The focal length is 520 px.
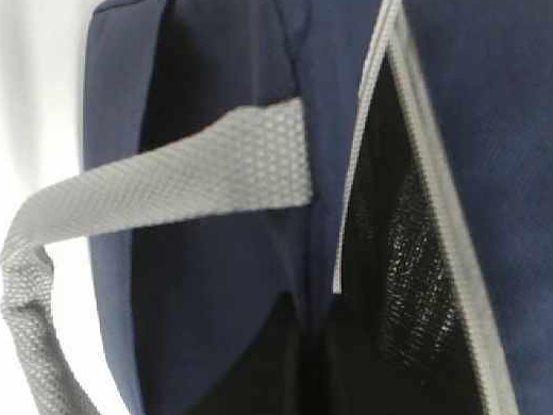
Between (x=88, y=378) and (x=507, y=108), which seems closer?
(x=507, y=108)

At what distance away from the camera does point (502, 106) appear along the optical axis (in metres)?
0.104

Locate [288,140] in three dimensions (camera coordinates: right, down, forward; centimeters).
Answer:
(0.2, -1.3, 10.1)

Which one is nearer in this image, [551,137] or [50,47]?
[551,137]

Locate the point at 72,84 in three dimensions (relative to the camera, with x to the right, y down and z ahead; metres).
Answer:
(-0.113, -0.068, 0.300)

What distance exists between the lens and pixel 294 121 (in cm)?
10.0

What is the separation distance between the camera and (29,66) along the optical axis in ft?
0.965

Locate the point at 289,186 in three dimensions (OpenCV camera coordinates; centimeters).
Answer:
(0.3, -0.4, 10.1)

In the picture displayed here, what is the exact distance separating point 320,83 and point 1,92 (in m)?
0.252

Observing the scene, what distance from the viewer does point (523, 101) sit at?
4.06 inches

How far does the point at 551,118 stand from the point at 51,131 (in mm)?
268

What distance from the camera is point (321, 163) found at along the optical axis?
0.101 metres

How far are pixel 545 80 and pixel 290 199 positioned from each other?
0.184 feet

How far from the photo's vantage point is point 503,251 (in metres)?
0.105

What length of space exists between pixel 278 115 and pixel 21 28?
0.248 m

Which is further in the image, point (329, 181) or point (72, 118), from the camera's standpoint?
point (72, 118)

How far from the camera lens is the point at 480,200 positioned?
105 mm

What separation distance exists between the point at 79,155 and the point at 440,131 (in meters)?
0.246

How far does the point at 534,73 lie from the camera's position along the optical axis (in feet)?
0.337

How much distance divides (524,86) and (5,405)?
1.055 feet

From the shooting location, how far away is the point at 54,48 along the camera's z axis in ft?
0.971
